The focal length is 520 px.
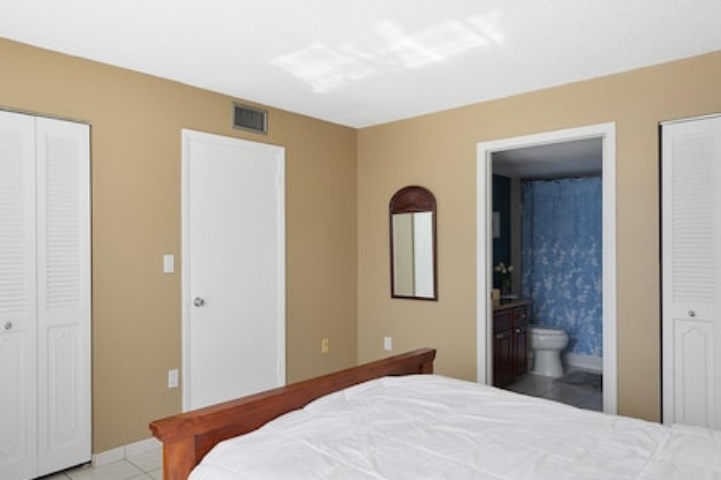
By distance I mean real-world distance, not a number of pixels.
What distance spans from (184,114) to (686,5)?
283 centimetres

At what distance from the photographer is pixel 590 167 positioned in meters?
5.88

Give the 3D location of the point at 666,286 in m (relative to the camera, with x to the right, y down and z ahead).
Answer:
(1.84, 0.28, 3.40)

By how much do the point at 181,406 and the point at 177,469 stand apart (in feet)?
6.14

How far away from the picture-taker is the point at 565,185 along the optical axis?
6146 mm

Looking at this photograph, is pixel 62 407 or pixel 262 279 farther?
pixel 262 279

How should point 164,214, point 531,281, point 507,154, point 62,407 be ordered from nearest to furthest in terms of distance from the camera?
point 62,407 → point 164,214 → point 507,154 → point 531,281

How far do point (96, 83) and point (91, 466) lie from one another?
7.47 feet

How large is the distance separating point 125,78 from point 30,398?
1.96 m

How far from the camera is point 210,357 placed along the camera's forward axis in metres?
3.58

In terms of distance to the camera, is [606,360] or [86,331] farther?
[606,360]

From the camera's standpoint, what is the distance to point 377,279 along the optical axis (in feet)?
15.5

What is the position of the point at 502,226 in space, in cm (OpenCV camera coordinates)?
(158, -15, 611)

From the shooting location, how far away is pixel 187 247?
136 inches

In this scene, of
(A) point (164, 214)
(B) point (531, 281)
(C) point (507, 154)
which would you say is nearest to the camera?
(A) point (164, 214)

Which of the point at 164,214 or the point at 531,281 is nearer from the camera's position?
the point at 164,214

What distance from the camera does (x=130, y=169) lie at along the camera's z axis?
3.14 meters

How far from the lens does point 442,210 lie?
4.29 metres

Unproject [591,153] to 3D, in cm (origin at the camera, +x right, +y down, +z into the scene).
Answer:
(214, -81, 516)

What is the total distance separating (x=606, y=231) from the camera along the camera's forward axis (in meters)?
3.62

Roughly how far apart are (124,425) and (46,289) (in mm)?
989

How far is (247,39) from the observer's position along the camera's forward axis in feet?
9.07

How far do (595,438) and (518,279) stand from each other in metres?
4.62
